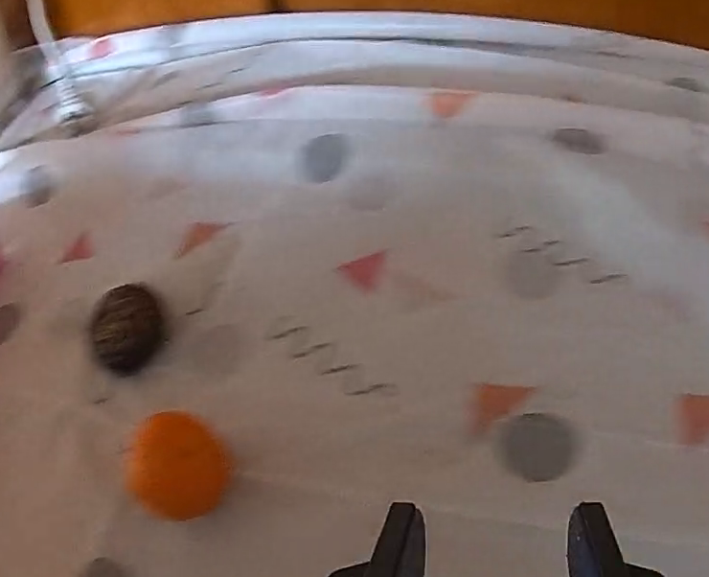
More than 10 inches between the camera and the small round orange tangerine at (177, 465)? Answer: No.
Compute the norm of the vector from the small round orange tangerine at (177, 465) to pixel (516, 38). Use inches. Answer: Approx. 13.1 inches.
Camera distance of pixel (282, 161)? Use inches. Answer: Approx. 13.3 inches.
